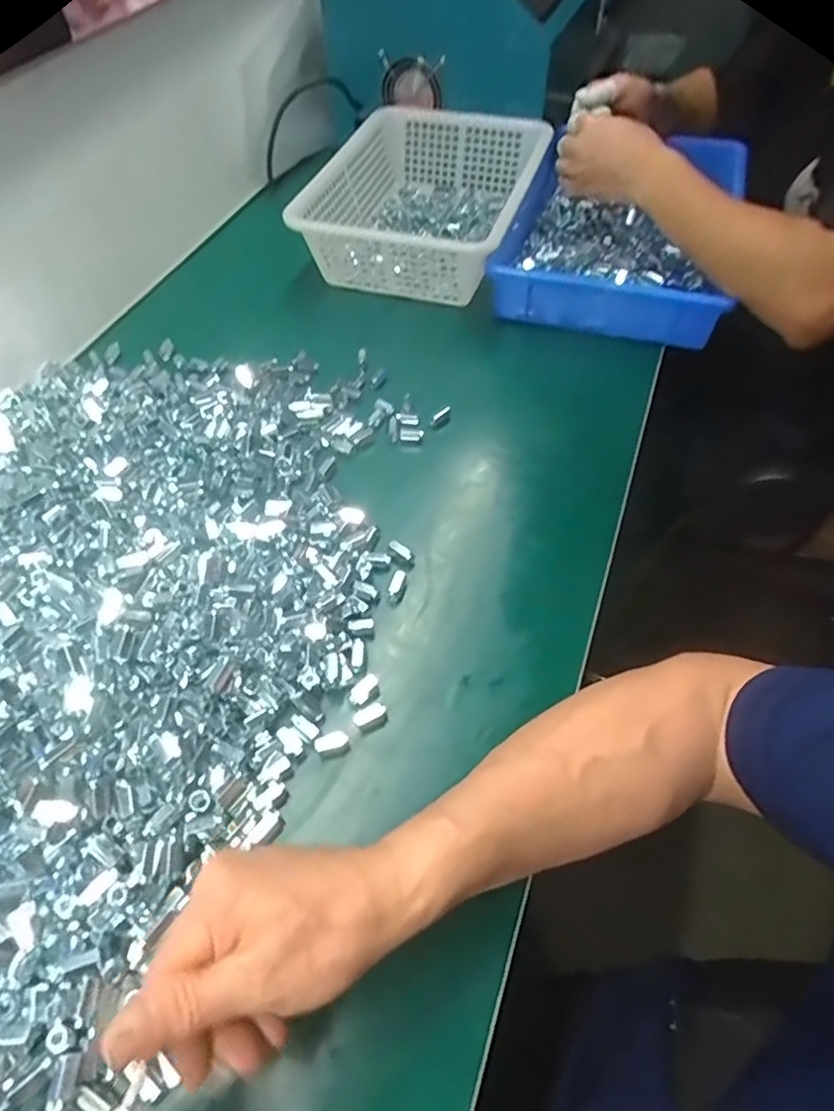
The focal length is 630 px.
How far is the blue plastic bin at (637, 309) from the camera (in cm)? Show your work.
Opposite edges: (492, 301), (730, 301)
Real size ≈ 25.1 cm
Size in pixels = 730 − 492 = 238 px
Distance from the camera = focal length × real size ÷ size in pixels = 630 × 25.1 ÷ 238 = 66.4 cm
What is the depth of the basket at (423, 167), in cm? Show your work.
Opposite edges: (286, 208), (519, 206)
Real size ≈ 26.8 cm
Size in pixels = √((519 − 286)² + (208 − 206)²) = 233 px
Distance from the camera = focal length × real size ÷ size in pixels = 630 × 26.8 ÷ 233 = 72.5 cm
